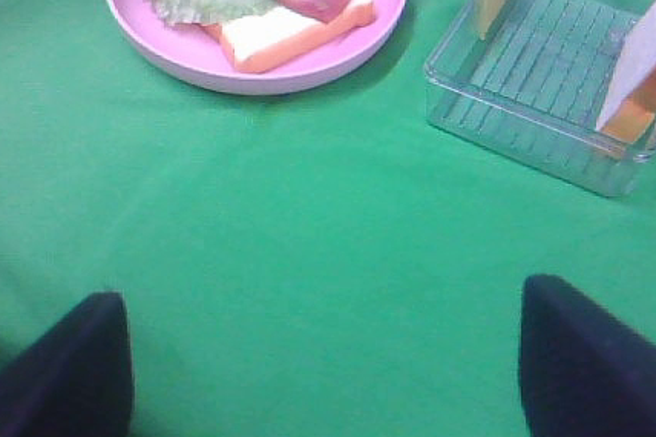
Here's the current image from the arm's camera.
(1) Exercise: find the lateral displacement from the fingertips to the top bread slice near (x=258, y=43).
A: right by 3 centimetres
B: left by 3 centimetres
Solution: B
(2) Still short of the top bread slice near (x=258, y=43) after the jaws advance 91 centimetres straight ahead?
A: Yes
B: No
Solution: B
